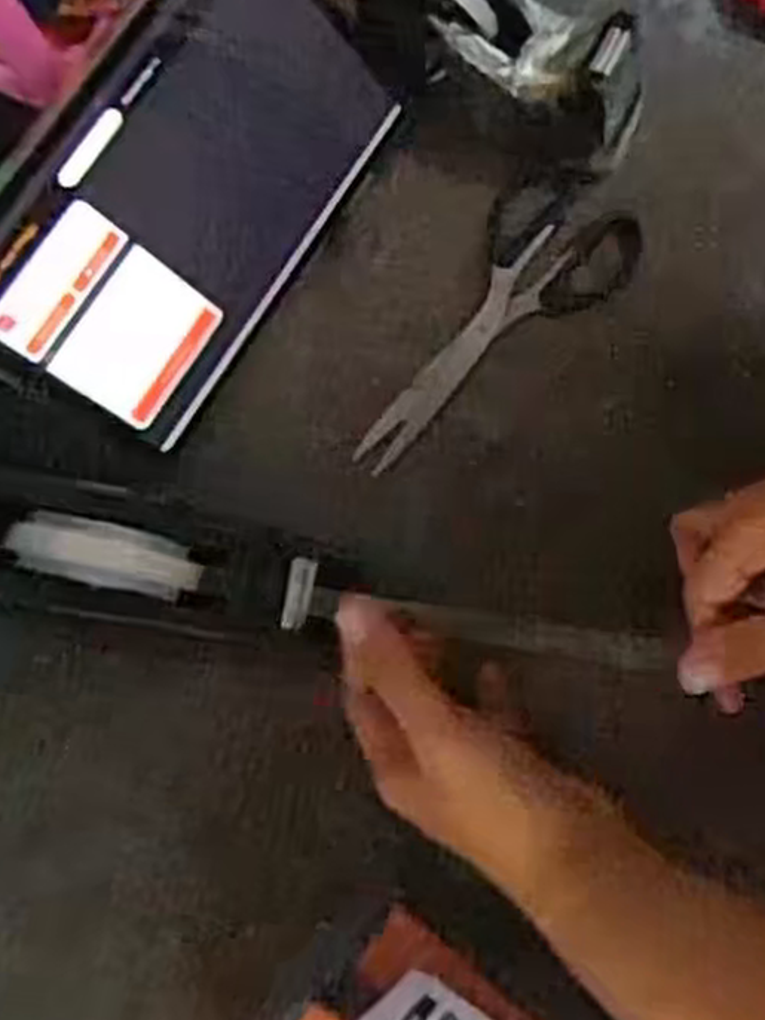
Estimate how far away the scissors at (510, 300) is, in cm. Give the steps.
Opposite edges: (353, 455), (642, 229)
Real size across the line of sight ~ 20.2 cm
Size in pixels = sqrt((642 - 353)**2 + (455 - 229)**2) = 367 px
Focal length ~ 1160 px
Depth = focal length * real size / size in pixels = 1160 * 20.2 / 367 = 63.8 cm
